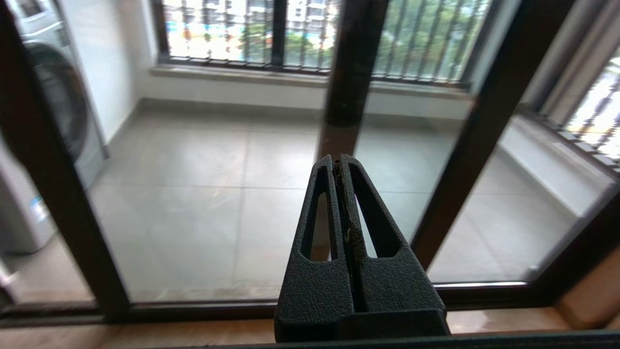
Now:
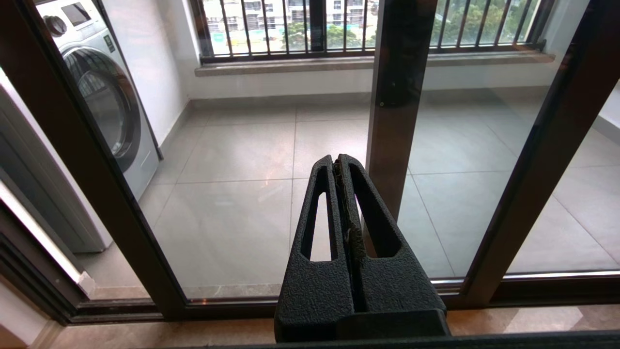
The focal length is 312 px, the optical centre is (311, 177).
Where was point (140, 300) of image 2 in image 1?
[77, 303]
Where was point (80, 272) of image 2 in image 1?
[11, 273]
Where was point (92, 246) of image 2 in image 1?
[24, 246]
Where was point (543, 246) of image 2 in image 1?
[454, 259]
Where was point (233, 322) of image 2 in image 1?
[177, 324]
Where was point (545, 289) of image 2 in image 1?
[452, 294]
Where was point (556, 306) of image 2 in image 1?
[460, 309]
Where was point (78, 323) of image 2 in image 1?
[6, 327]
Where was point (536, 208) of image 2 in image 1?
[445, 230]
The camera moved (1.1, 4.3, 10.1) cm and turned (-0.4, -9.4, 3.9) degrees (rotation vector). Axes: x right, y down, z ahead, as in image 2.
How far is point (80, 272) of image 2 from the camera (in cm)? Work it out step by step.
Same point in image 1: (11, 273)
Lens distortion: small
With the camera's turn undone = (11, 273) rotated by (0.4, 9.4, -3.9) degrees = (103, 275)
Disparity in x = 103 - 80 = 23 px
Pixels from centre = 103 - 311 = -208 px
Depth = (focal length × move right - pixels from centre × move ahead) / disparity = (312 × 1.1 - (-208) × 10.1) / 23 = (343.2 - (-2100.8)) / 23 = 2444 / 23 = 106.3 cm
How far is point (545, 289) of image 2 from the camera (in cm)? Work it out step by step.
Same point in image 1: (452, 294)
Lens distortion: small
With the camera's turn undone = (452, 294) rotated by (0.4, 9.4, -3.9) degrees = (527, 290)
Disparity in x = 527 - 545 = -18 px
Pixels from centre = 527 - 311 = 216 px
Depth = (focal length × move right - pixels from centre × move ahead) / disparity = (312 × 1.1 - 216 × 10.1) / (-18) = (343.2 - 2181.6) / (-18) = -1838.4 / (-18) = 102.1 cm
